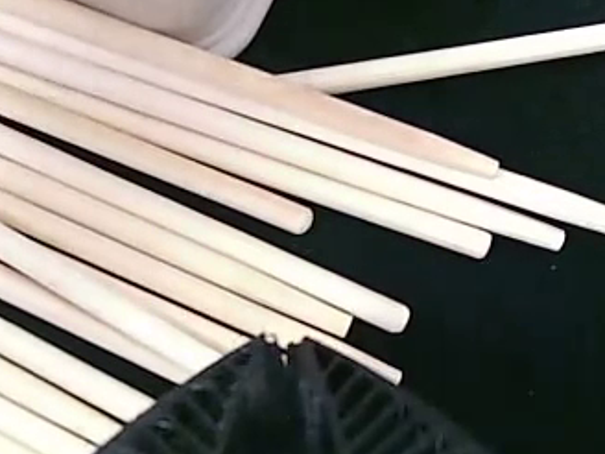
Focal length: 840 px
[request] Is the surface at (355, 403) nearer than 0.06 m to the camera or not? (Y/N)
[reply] N
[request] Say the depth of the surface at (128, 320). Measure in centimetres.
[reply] roughly 15.0 cm
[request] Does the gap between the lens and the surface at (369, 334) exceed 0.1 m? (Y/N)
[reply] Y
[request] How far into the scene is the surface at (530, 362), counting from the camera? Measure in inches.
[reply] roughly 6.2 in
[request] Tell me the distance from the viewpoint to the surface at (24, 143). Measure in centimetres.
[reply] roughly 15.8 cm
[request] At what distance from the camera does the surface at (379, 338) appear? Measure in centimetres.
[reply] roughly 15.7 cm
